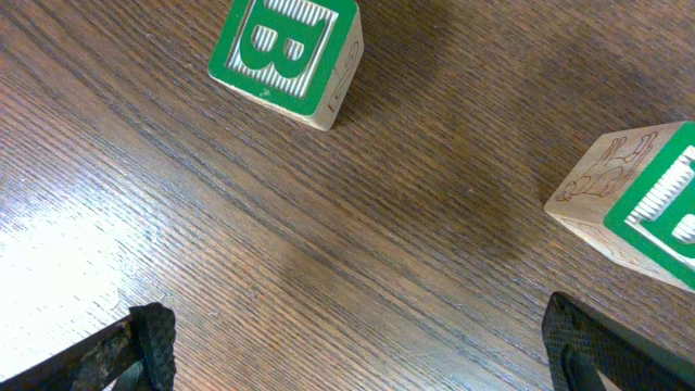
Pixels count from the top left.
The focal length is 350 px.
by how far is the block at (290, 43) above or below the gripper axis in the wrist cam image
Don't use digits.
Up by sixty-eight millimetres.

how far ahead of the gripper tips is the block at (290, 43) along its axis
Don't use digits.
Twenty-three millimetres.

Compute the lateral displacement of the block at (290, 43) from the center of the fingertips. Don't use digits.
Left by thirteen millimetres.

